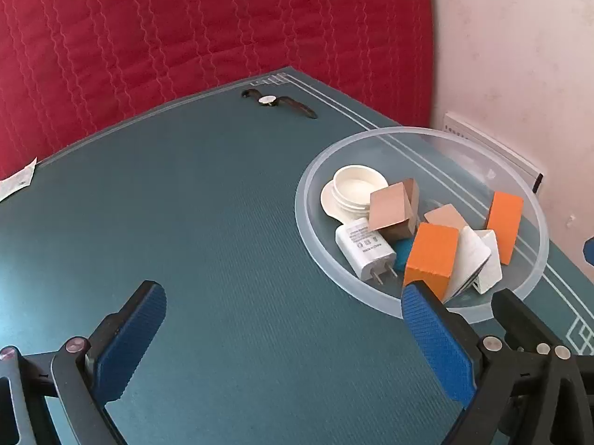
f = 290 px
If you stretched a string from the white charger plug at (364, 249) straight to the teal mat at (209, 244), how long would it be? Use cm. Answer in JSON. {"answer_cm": 13.5}
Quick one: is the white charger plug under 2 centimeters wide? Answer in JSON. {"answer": false}
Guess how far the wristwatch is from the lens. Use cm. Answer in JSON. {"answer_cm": 45.4}
